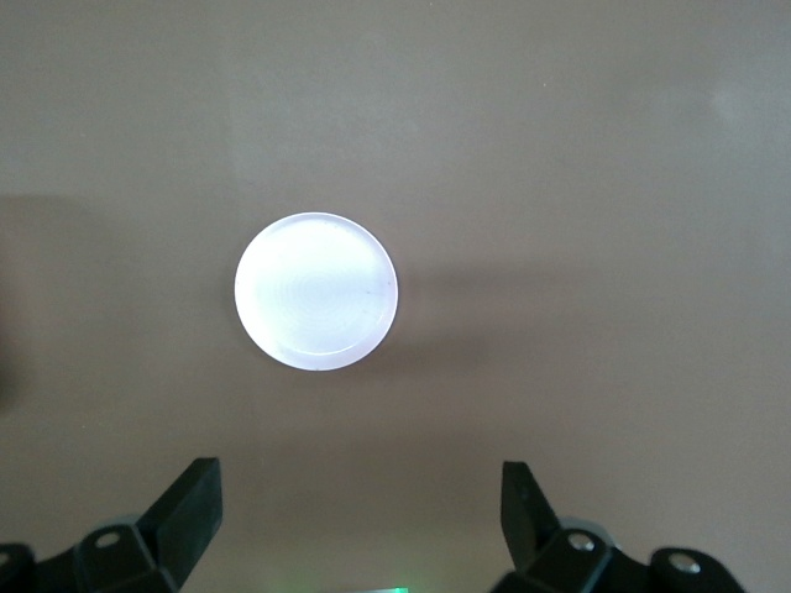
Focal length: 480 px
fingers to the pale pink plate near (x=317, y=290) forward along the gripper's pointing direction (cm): 40.4
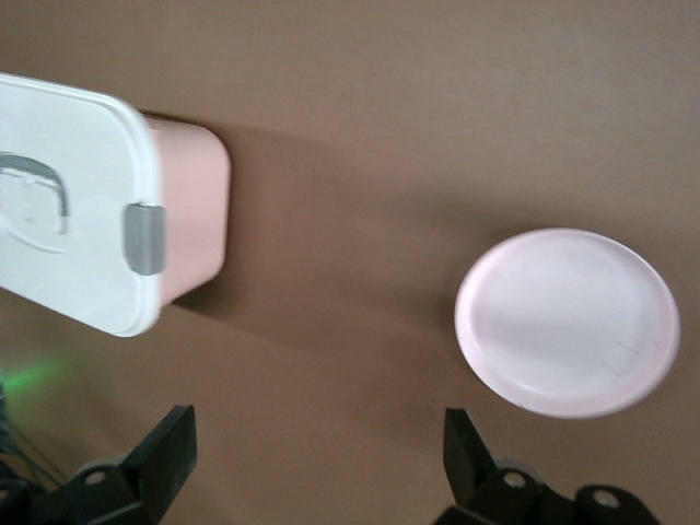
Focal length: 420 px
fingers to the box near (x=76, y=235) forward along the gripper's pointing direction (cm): 26.7
